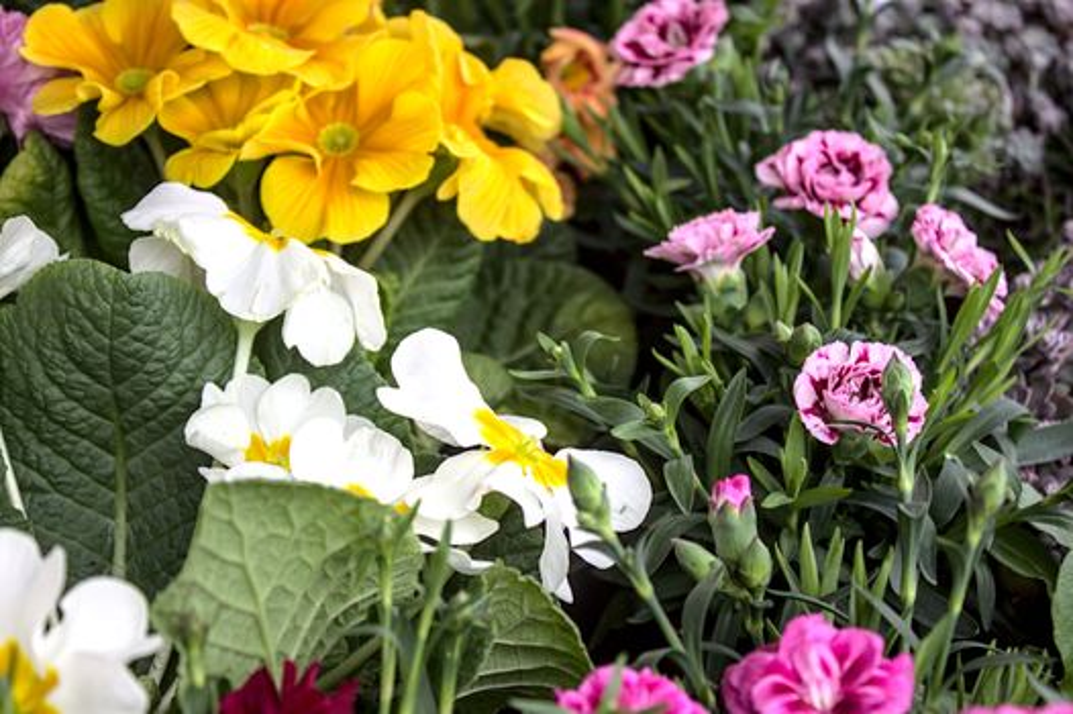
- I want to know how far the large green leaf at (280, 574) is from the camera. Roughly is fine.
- 16 in.
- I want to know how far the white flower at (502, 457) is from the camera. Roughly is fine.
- 17 in.
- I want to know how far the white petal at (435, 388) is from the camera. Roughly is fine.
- 18 in.
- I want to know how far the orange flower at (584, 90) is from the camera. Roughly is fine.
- 24 in.
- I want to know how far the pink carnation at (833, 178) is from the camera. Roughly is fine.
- 20 in.
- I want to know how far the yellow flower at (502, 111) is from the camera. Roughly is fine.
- 21 in.
